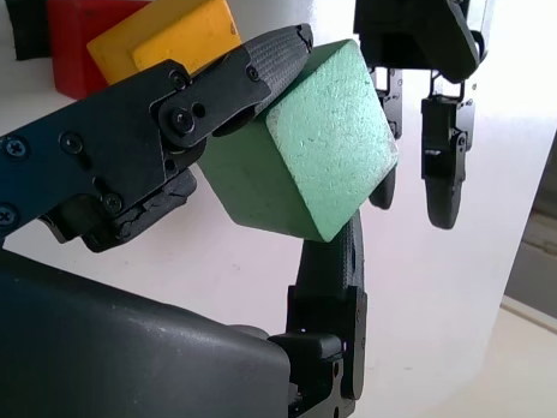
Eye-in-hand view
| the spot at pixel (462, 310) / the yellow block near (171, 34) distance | 633 mm |
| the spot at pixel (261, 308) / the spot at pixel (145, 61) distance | 281 mm |
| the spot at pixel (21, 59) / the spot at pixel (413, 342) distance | 568 mm |
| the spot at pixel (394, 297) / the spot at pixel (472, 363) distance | 344 mm |
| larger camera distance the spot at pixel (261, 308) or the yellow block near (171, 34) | The spot at pixel (261, 308) |
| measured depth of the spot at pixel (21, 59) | 238 mm |
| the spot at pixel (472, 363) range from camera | 802 mm |
